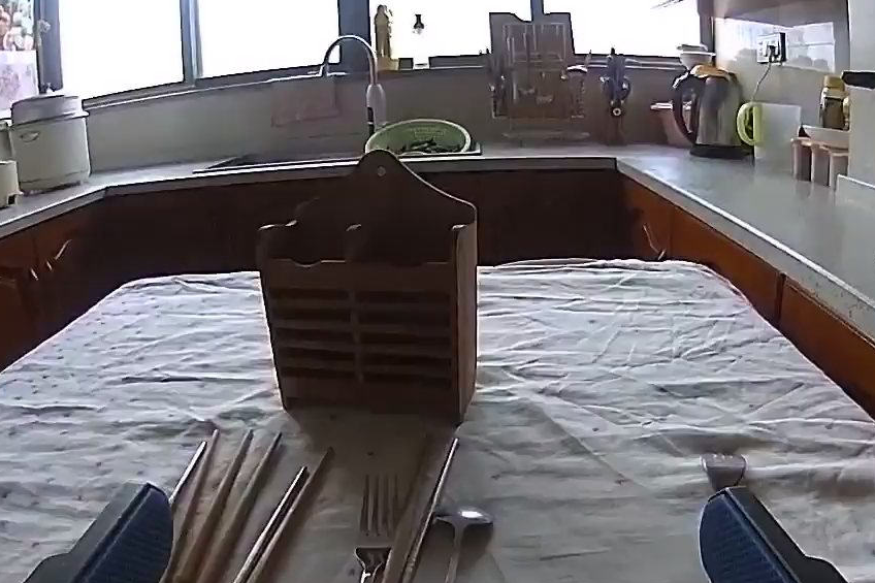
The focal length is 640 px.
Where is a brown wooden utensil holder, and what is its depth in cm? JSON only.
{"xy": [369, 272], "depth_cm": 42.9}
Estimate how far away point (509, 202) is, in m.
1.60
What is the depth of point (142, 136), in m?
2.19
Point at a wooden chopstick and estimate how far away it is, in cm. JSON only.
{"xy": [238, 515], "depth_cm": 34.3}
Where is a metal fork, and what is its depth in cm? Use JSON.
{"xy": [381, 500], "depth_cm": 36.2}
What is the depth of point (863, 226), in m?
0.76
